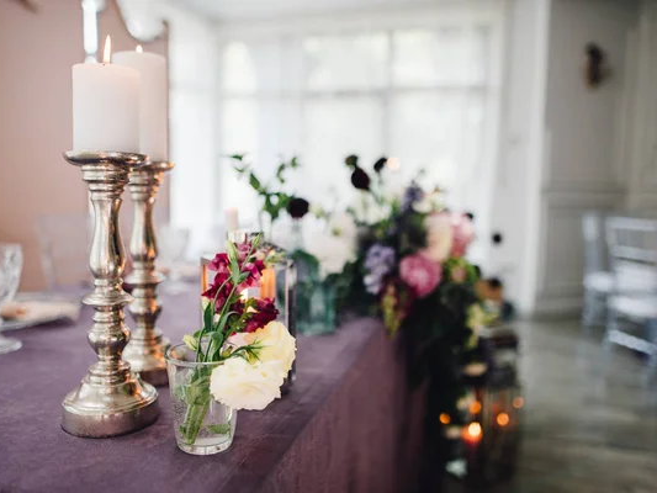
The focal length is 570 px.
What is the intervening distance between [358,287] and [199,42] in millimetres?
4750

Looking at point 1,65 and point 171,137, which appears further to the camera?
point 171,137

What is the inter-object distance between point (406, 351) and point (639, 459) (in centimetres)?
136

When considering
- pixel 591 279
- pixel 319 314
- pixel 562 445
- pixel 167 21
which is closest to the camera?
pixel 319 314

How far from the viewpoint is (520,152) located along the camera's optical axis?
16.6ft

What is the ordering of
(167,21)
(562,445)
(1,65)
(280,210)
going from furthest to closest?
(167,21), (1,65), (562,445), (280,210)

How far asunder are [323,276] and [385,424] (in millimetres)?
334

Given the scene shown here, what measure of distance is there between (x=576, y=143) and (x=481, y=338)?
357cm

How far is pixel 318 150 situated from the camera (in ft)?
18.3

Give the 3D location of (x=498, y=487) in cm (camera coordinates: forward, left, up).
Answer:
(192, -57, -80)

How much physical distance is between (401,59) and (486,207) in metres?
1.58

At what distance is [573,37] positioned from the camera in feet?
15.6

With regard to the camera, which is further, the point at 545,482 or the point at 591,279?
the point at 591,279

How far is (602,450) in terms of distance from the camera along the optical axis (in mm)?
2269

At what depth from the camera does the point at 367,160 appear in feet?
18.5

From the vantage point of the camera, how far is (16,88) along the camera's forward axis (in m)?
2.87

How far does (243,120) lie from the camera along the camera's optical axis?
574 centimetres

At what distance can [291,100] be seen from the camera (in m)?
5.57

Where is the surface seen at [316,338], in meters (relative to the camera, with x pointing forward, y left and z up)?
(1.08, 0.02, -0.17)

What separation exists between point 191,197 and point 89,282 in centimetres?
408

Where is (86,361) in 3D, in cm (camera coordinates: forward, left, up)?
(88, 37, -18)

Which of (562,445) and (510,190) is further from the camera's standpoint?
(510,190)

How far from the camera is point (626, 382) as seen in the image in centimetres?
312
